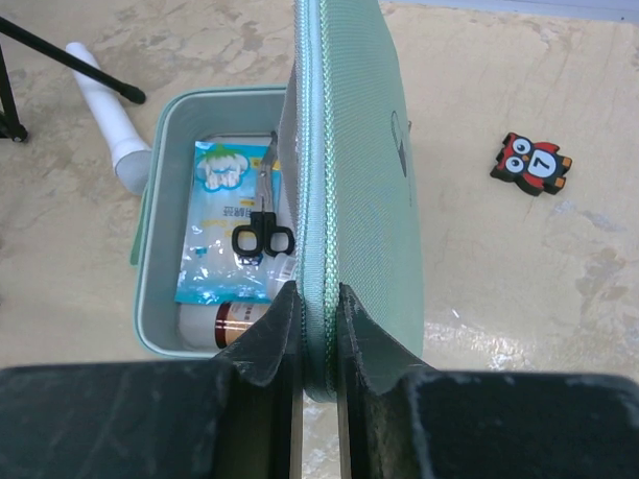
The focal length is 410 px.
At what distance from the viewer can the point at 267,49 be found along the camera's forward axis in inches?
20.01

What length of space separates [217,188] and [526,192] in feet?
1.056

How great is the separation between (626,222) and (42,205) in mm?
633

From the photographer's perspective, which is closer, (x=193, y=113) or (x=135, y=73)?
(x=193, y=113)

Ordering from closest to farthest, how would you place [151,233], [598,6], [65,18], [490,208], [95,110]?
[151,233] < [490,208] < [95,110] < [598,6] < [65,18]

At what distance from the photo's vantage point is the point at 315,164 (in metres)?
0.128

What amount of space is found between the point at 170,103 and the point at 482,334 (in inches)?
14.62

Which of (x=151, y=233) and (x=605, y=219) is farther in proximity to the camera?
(x=605, y=219)

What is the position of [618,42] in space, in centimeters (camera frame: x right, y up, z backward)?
(34.9, 23.0, -47.1)

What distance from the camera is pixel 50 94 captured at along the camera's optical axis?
0.516 m

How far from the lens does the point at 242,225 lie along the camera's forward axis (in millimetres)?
411

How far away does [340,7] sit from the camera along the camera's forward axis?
15.5 centimetres

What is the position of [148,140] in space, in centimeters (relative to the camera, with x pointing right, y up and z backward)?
(-20.0, 11.6, -48.3)

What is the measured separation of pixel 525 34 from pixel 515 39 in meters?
0.014

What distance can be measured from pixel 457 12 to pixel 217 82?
0.308 m

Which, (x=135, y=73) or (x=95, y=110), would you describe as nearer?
(x=95, y=110)

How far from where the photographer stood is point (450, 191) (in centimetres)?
43.3

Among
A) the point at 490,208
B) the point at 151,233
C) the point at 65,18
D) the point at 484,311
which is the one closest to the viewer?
the point at 151,233

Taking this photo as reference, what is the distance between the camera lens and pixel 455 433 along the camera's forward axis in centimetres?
3.0

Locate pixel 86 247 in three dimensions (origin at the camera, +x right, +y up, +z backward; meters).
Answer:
(-0.256, -0.009, -0.450)

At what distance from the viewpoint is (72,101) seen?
1.673ft

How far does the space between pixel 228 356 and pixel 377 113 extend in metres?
0.143

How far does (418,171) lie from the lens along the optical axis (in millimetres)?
443
